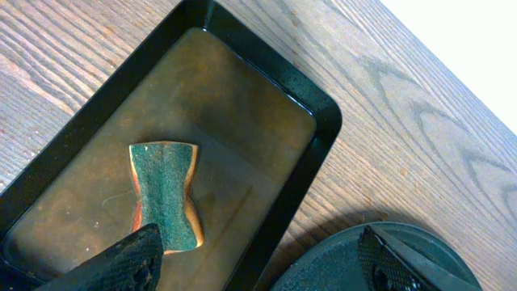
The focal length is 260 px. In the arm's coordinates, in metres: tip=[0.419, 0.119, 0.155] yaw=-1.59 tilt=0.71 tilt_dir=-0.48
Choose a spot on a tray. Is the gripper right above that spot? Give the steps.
Tray: at (234, 102)
Where the gripper would land: (199, 208)
Offset right in the picture ~ 0.031 m
Offset up in the picture ~ 0.105 m
Picture right, in the arm's axes = (cos(yaw), sin(yaw)) = (cos(-1.59), sin(-1.59)) = (-0.019, -1.000)
Picture up, in the arm's axes = (-sin(yaw), cos(yaw)) = (1.000, -0.019)
Move = offset right * picture right + offset up * picture up = 0.031 * (-0.019, -1.000) + 0.105 * (1.000, -0.019) = (0.104, -0.033) m
Goal = tip + move = (0.419, 0.119) + (0.104, -0.033) = (0.523, 0.086) m
Distance to move = sqrt(0.104**2 + (-0.033)**2) = 0.109 m
Lined up (within 0.02 m)? 0.109 >= 0.02, so no
